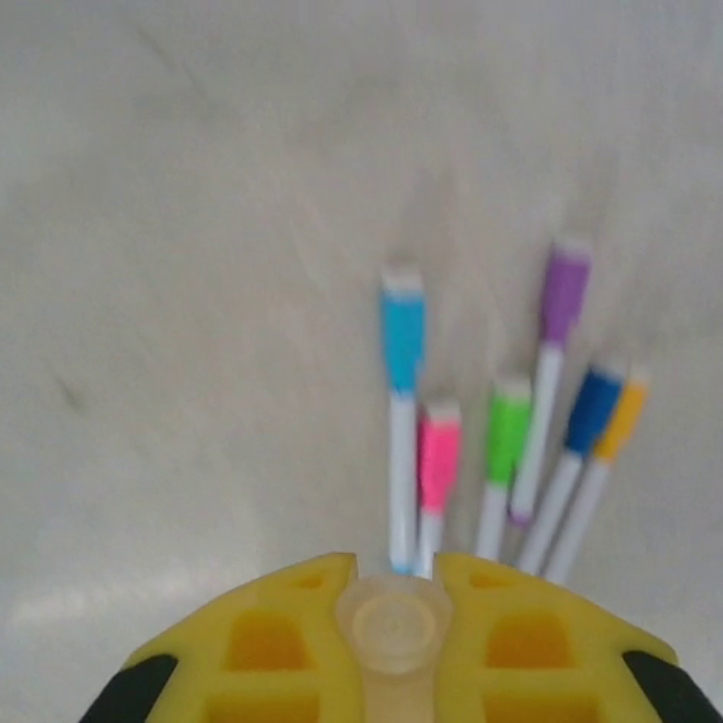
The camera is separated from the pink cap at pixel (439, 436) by 21.0 cm.
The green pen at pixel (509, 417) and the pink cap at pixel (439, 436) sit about 2.9 cm from each other.
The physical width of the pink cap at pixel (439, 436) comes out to 1.4 cm.
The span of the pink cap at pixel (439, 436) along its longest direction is 4.2 cm.
